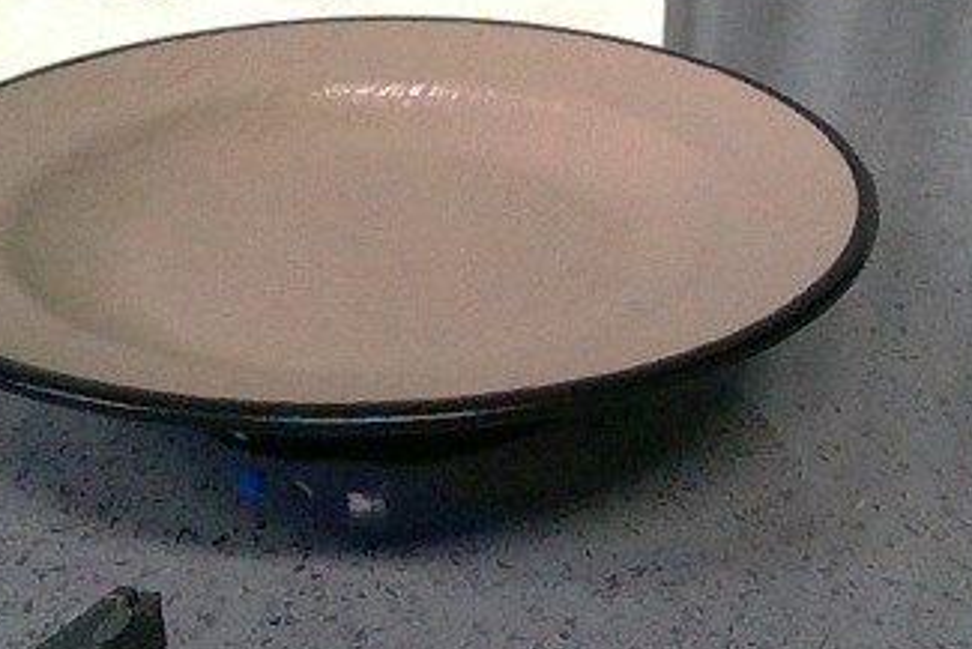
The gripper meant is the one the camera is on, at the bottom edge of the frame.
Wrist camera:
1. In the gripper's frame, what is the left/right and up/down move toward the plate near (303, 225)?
left: 6.7 centimeters / down: 5.6 centimeters
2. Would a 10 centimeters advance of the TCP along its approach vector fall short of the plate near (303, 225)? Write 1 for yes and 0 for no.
1
